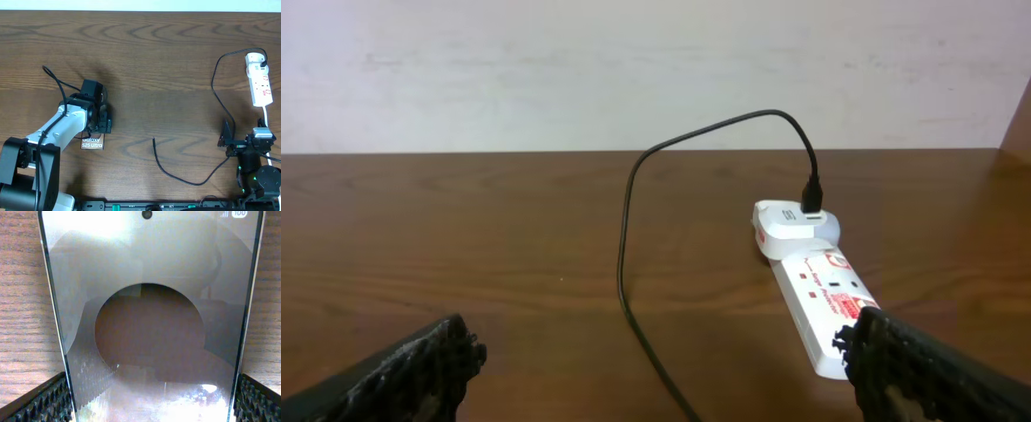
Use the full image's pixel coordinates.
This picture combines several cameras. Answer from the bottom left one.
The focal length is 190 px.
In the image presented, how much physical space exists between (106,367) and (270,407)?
0.068m

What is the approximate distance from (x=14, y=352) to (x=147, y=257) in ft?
0.267

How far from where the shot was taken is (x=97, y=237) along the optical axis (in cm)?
6.8

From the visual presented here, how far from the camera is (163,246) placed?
0.066 metres

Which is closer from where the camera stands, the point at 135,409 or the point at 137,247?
the point at 137,247

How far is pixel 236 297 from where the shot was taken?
0.233 feet

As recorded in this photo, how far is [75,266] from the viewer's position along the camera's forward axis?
74 millimetres

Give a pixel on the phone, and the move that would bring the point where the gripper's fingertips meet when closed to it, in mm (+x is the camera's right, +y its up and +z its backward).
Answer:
[157, 328], offset (-1, 29, 14)

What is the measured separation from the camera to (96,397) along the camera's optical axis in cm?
9.7

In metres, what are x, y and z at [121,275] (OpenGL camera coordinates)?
(-0.007, 0.016, -0.073)

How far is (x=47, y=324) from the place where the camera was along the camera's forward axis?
0.092 meters

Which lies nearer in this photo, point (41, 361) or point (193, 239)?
point (193, 239)

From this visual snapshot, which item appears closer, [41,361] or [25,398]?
[25,398]

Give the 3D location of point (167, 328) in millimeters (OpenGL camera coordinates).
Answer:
(12, -5, -80)

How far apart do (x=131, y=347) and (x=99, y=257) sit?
0.039 m

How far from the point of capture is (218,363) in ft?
0.271

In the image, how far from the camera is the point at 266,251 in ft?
0.231

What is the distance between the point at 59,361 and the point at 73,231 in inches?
2.45
